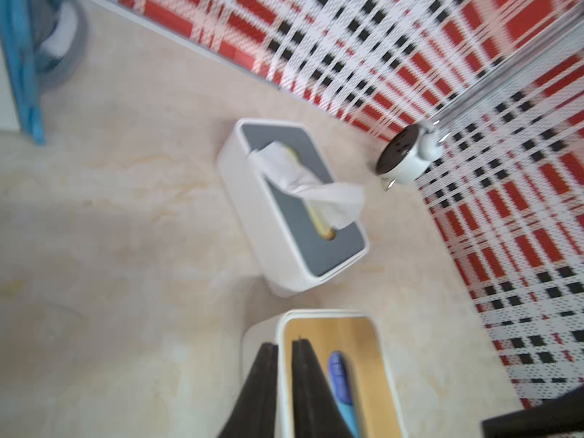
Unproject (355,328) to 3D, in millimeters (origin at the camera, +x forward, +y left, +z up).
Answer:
(232, -58, -95)

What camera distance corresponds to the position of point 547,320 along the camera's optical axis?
0.543 meters

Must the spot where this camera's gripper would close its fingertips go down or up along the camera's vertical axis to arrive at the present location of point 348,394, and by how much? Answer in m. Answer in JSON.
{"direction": "down", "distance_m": 0.081}

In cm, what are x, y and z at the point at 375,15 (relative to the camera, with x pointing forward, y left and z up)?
(44.4, -14.8, 34.2)

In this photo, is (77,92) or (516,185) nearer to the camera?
(77,92)

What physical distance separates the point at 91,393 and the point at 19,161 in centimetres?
16.4

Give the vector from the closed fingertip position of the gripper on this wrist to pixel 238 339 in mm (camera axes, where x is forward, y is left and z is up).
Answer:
(124, 45, -52)

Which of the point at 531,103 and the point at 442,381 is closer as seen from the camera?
the point at 442,381

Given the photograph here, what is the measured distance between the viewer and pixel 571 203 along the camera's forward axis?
0.528 m

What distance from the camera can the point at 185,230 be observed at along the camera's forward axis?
232 millimetres

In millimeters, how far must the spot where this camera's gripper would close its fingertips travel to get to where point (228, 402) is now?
140

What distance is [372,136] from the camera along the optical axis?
0.648m

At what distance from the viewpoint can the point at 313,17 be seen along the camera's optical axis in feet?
1.391

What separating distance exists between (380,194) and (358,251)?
277 mm

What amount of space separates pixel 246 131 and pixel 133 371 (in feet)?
0.698

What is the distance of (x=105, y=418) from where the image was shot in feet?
0.491

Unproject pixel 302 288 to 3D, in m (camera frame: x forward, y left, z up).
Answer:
(0.240, -0.010, -0.063)

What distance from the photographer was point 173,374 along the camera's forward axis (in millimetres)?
180

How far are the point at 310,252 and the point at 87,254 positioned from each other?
181 millimetres

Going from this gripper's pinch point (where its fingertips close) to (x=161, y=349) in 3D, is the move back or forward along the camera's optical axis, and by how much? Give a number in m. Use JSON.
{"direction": "forward", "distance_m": 0.087}

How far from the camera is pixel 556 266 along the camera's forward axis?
1.769 ft

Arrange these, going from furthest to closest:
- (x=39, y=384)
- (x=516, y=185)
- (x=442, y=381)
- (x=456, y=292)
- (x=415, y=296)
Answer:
(x=516, y=185)
(x=456, y=292)
(x=415, y=296)
(x=442, y=381)
(x=39, y=384)

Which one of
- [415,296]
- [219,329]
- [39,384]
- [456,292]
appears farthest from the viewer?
[456,292]

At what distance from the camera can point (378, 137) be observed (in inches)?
28.54

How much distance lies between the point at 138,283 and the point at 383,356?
22.7cm

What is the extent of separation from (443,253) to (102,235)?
658 millimetres
